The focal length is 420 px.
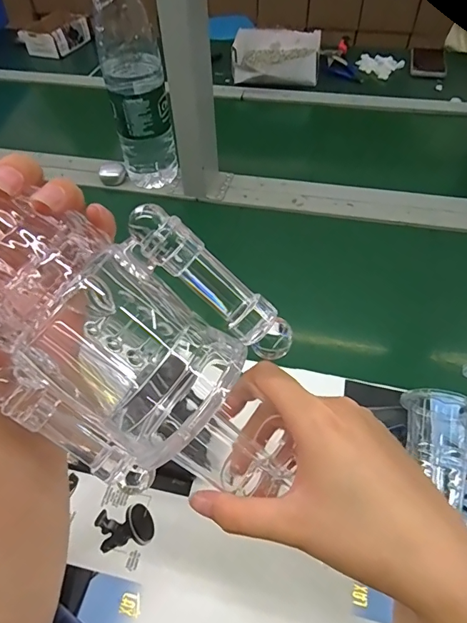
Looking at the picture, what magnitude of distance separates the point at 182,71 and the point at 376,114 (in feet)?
1.813

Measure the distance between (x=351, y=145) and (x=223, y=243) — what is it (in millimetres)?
478

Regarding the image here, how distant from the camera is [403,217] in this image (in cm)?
67.3

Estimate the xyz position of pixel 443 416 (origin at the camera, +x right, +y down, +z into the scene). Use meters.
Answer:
(0.206, 0.103, 0.417)

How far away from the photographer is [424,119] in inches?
36.24

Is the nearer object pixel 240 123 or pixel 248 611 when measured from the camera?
pixel 248 611

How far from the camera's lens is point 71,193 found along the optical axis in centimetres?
18.1

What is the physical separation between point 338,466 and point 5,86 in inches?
53.49

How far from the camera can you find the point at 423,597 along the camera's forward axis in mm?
174

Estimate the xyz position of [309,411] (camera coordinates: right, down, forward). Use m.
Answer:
(0.037, 0.049, 0.206)

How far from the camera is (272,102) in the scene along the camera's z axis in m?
0.969

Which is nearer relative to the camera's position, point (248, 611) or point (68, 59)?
point (248, 611)

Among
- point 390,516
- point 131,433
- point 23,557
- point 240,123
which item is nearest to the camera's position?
point 390,516

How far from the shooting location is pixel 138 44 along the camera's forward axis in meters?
0.621

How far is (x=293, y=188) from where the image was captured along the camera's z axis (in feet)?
2.384

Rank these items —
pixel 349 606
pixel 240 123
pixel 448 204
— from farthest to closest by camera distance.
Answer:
pixel 240 123 > pixel 448 204 > pixel 349 606

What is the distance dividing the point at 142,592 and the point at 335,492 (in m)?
0.262

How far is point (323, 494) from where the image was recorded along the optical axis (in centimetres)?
19.1

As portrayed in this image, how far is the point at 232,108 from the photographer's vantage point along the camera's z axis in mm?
973

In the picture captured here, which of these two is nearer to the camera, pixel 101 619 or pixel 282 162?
pixel 101 619

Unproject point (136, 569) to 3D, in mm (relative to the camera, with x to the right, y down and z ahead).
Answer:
(-84, 225, 370)

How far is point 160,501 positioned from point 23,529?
0.161 meters

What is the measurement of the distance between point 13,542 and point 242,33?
1.119 meters
